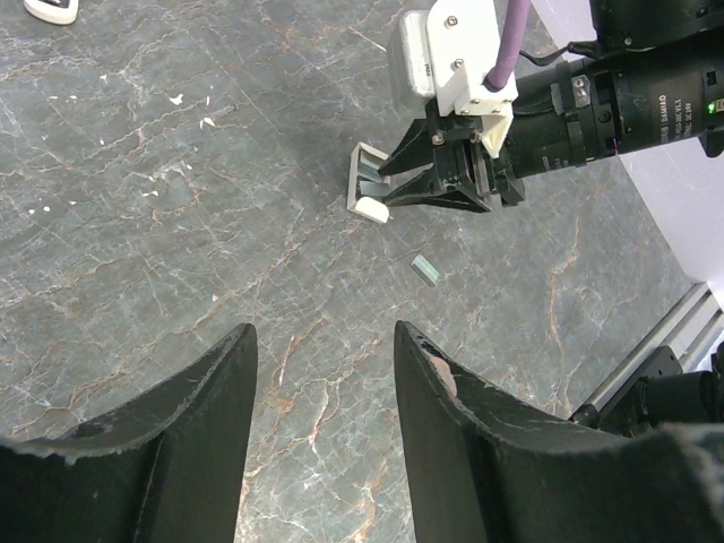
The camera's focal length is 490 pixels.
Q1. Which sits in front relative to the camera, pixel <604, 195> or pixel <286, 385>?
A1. Pixel <286, 385>

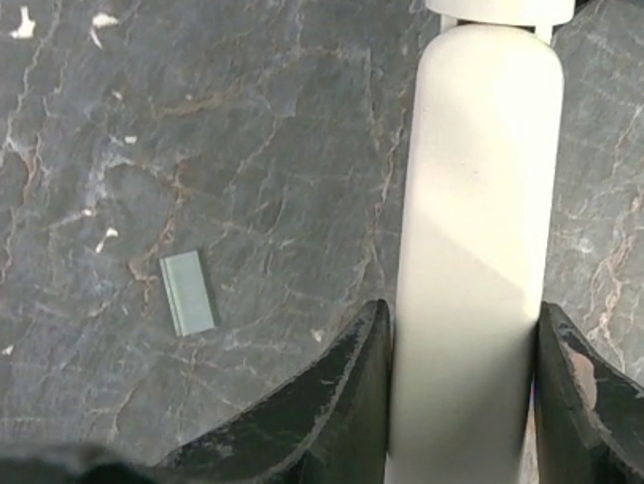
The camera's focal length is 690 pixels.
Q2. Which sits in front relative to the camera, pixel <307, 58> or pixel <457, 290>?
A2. Pixel <457, 290>

